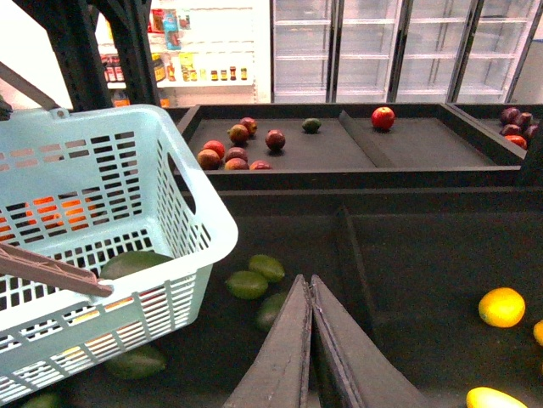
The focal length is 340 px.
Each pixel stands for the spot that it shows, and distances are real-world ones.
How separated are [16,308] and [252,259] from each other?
18.99 inches

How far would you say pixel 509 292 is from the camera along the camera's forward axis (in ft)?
1.97

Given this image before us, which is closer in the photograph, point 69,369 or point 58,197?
point 69,369

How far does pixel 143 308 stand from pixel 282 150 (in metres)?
1.02

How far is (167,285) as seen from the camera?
0.30 m

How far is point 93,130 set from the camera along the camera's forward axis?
44.0 centimetres

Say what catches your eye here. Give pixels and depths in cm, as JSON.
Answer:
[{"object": "basket", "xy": [194, 229], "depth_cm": 38.6}]

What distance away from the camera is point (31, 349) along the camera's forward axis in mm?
282

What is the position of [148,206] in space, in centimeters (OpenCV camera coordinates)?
(-20.0, -0.2, 54.8)

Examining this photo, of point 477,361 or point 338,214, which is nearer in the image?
point 477,361

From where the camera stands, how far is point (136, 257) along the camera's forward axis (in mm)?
447

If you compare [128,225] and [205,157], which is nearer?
[128,225]

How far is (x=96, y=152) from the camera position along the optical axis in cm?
46.5

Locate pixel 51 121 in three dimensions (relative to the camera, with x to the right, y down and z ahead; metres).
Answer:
(-0.272, -0.106, 0.412)

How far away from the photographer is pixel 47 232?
1.605 ft

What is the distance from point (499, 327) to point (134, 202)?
67.9 cm

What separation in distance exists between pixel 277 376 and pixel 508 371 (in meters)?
0.66

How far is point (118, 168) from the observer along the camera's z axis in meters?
0.49
